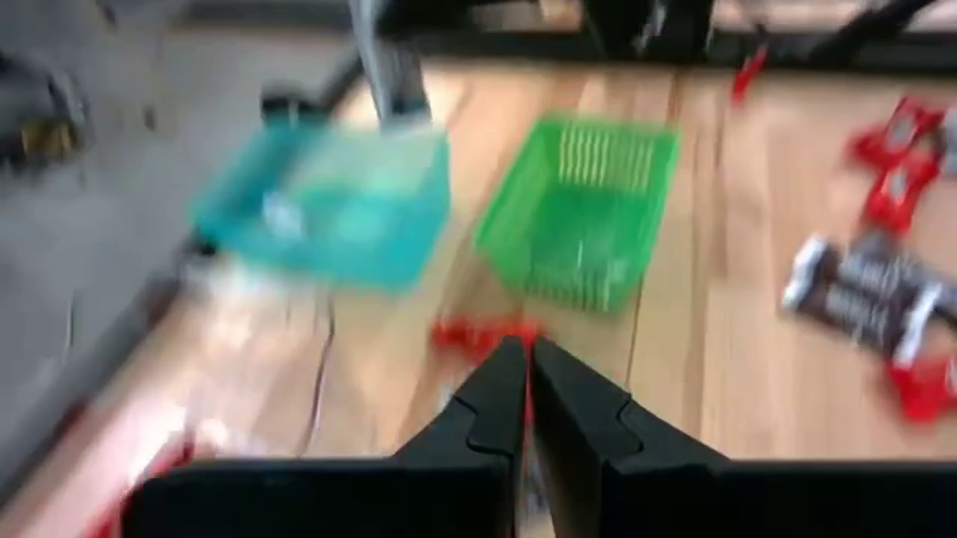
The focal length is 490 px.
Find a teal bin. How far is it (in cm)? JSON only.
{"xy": [323, 208], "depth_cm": 44.7}
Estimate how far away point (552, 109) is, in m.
0.501
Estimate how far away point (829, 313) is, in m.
0.308
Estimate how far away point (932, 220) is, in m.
0.351
